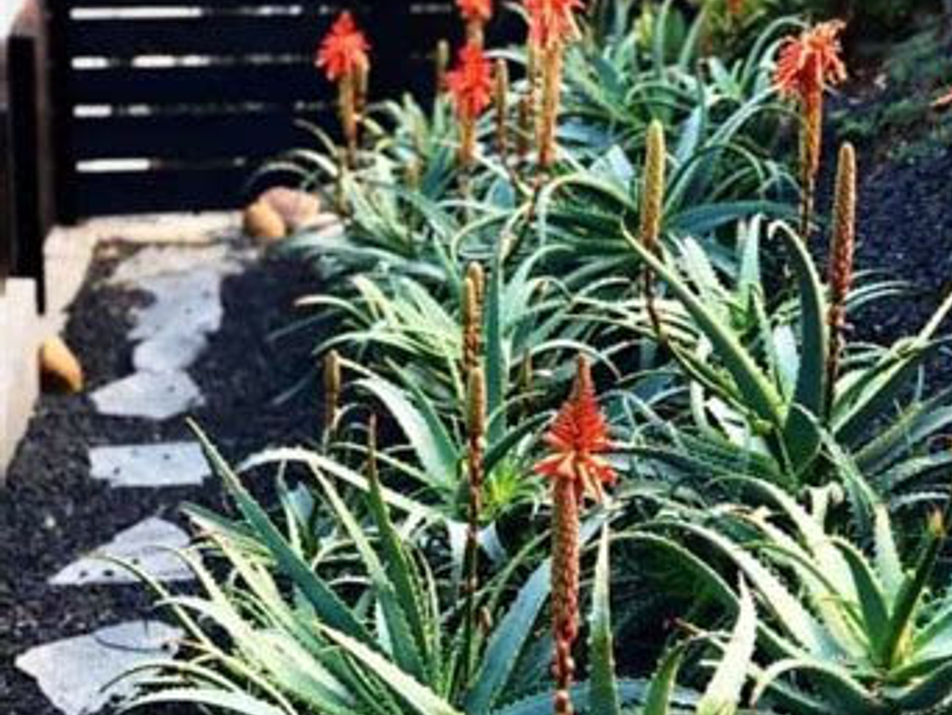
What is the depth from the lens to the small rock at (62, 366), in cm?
650.0
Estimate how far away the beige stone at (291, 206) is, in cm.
788.3
